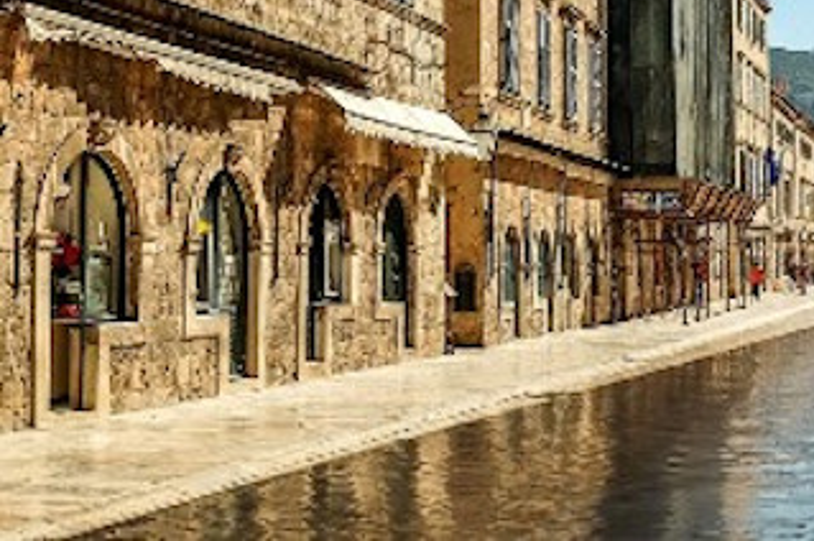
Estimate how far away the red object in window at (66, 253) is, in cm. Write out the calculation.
Edge pixels: (65, 232), (65, 273)
True size ≈ 37.5 cm
Size in the image = 273 - 232 = 41 px
Focal length ≈ 1830 px
Depth = focal length · true size / size in the image = 1830 · 37.5 / 41 = 1673.8 cm
